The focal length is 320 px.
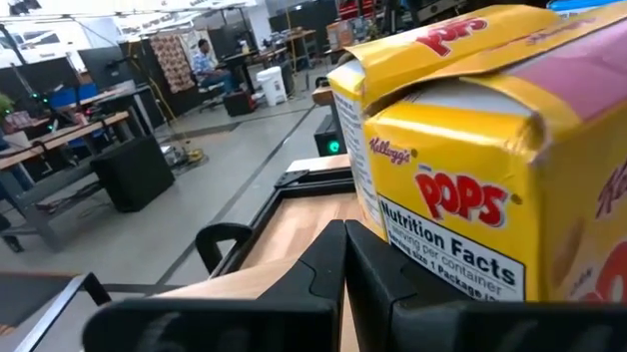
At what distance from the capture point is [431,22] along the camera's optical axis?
0.290 meters

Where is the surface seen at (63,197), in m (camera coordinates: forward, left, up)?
(3.253, 2.519, -0.222)

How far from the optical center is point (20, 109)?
10.109 feet

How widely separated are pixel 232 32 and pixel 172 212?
3.569 m

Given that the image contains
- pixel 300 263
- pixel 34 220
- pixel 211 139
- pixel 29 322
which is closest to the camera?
pixel 300 263

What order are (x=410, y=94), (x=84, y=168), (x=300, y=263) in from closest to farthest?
(x=300, y=263) < (x=410, y=94) < (x=84, y=168)

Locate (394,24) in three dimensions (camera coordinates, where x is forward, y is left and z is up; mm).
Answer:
(1583, -400, 745)

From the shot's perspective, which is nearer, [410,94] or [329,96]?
[410,94]

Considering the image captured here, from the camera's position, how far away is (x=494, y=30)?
0.103m

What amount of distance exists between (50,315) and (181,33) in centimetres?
570.1

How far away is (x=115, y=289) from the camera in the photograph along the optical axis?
6.855 feet

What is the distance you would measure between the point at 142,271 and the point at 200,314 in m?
2.542

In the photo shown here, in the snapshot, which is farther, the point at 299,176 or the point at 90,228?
the point at 90,228

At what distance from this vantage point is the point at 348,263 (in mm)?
88

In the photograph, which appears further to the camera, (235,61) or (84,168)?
(235,61)

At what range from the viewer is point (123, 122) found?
11.853ft

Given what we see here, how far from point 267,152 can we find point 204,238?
11.061 feet

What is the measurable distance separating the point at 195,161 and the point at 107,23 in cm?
248.4

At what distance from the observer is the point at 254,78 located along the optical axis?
19.180 feet

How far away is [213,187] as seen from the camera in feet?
10.766

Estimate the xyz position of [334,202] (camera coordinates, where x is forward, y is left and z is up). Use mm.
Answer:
(586, -39, -49)

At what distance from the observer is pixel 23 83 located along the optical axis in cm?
327.2

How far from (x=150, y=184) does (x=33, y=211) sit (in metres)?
0.940
